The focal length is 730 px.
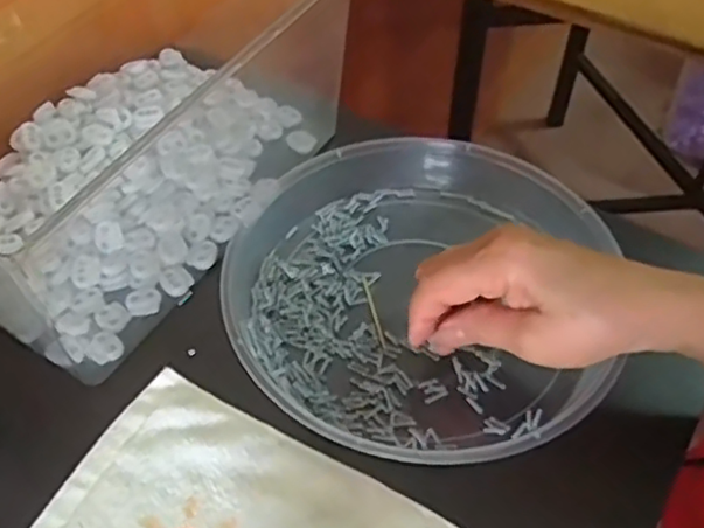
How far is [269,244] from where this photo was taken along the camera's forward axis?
0.49 meters

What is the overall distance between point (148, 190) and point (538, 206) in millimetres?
266

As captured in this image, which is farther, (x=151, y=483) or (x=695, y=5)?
(x=695, y=5)

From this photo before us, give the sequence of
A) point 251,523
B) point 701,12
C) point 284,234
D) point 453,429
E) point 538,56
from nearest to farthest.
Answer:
1. point 251,523
2. point 453,429
3. point 284,234
4. point 701,12
5. point 538,56

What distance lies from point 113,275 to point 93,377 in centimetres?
7.2

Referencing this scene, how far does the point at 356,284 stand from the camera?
18.70 inches

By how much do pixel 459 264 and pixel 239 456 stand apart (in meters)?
0.16

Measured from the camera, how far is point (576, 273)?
36.2 cm

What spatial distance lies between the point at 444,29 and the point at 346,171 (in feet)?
3.27

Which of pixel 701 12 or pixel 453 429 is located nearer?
pixel 453 429

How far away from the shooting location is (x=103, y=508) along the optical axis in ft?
1.24

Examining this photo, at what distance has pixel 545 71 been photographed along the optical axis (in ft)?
5.39

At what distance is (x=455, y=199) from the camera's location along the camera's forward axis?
0.53 metres

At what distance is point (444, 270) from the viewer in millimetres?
373

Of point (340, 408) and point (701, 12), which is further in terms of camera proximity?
point (701, 12)

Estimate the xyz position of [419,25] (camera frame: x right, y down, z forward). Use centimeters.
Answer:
(13.1, -46.5, 144.1)

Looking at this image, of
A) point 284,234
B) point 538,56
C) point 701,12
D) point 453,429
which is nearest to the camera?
point 453,429

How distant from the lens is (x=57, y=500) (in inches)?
15.12

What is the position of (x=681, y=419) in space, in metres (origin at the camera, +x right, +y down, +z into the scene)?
(0.187, 0.089, 0.430)

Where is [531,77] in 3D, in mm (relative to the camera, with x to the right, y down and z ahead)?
(400, -416, 1668)

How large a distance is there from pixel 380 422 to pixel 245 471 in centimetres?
7.9

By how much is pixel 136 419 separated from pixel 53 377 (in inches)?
2.44

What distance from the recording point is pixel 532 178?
19.43 inches
